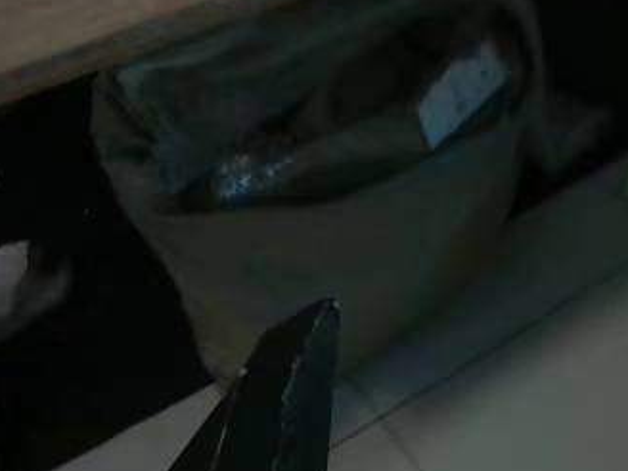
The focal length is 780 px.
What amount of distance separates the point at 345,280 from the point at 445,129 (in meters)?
0.200

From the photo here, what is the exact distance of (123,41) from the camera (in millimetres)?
411

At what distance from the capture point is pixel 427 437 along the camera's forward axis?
968 mm

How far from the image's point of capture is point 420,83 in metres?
0.791

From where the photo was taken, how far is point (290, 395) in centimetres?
8.6

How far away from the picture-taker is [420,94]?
30.64 inches

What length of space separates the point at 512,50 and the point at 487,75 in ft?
0.238

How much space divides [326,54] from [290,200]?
0.177 meters

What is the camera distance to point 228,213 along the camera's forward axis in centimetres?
80.5

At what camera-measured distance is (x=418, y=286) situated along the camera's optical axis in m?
0.920

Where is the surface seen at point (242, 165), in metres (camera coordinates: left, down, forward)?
(0.070, -0.070, 0.804)

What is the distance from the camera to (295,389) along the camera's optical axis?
88mm

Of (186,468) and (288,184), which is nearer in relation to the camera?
(186,468)

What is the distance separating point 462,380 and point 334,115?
418mm

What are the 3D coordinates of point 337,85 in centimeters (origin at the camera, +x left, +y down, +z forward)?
(-2.6, -15.7, 82.1)

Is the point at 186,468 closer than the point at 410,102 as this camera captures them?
Yes

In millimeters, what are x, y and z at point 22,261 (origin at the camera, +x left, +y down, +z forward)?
(439, 39, 1273)

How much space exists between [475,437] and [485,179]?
0.327 meters

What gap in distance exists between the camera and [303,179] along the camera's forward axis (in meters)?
0.785

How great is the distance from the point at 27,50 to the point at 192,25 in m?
0.080
